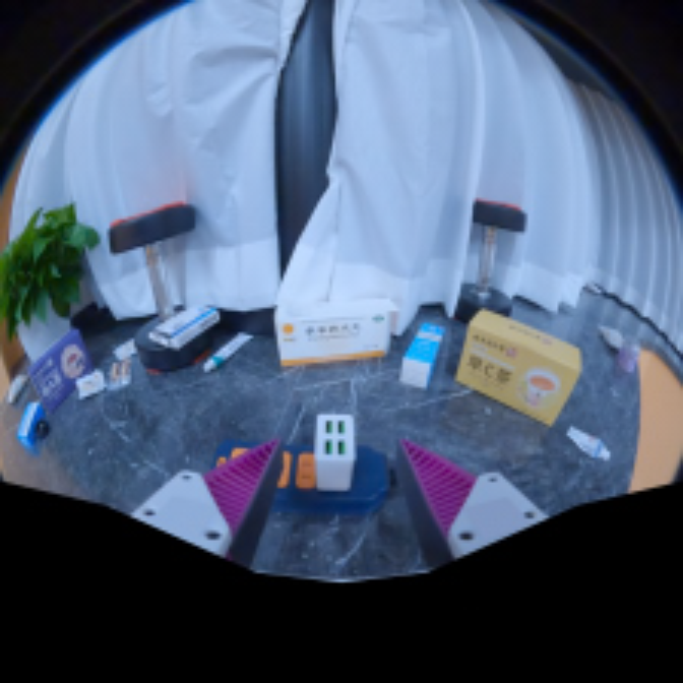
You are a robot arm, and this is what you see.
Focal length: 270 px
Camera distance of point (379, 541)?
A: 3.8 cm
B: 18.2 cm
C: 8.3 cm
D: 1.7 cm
B

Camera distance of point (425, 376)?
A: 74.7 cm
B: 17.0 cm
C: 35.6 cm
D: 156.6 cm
C

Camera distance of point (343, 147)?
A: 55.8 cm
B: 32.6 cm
B

